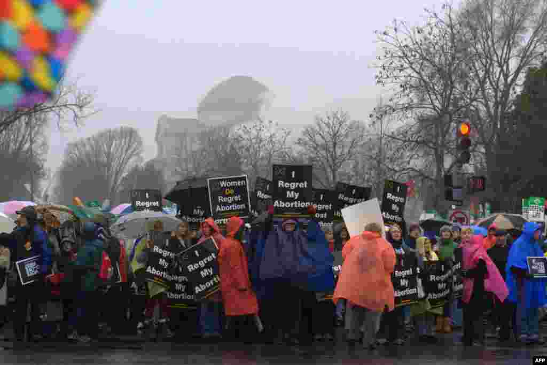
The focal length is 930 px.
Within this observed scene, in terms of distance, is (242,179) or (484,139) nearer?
(242,179)

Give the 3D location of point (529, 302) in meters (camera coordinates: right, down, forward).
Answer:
(3.57, 1.67, 12.95)

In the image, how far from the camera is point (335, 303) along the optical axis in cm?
1223

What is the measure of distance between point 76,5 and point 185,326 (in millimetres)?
12117

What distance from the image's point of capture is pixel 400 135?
40406mm

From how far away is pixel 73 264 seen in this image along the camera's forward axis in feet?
39.1

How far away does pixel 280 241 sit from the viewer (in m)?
11.9

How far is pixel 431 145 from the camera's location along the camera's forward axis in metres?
44.6

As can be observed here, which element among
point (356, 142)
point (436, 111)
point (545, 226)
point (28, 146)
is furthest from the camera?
point (356, 142)

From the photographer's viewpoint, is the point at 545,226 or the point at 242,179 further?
the point at 545,226

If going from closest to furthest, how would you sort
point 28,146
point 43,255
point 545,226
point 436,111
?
point 28,146
point 43,255
point 545,226
point 436,111

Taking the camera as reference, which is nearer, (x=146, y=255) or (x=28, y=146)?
(x=28, y=146)

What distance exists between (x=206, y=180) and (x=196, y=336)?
3.40 metres

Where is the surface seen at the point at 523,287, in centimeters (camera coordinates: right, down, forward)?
(353, 149, 1312)

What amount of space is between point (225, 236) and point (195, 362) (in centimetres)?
494

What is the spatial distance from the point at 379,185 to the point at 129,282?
35.8 metres

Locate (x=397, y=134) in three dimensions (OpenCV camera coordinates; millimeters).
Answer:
(5391, -2096, 40500)

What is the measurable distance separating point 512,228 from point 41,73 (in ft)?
45.5

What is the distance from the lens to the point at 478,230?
53.5 ft

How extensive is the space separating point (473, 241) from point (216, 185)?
13.6 feet

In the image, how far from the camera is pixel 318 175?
64812mm

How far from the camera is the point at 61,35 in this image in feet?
4.66

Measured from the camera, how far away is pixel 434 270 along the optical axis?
43.6 ft
